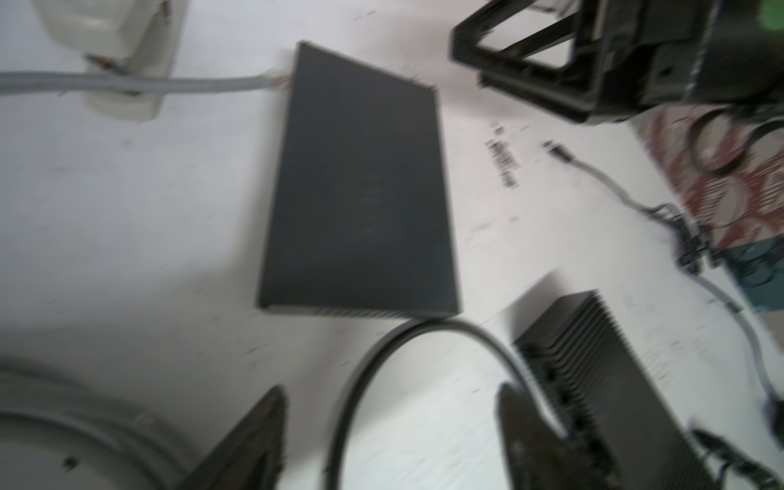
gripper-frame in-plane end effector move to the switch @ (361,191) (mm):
15 to the left, 41 up
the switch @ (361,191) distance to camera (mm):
155
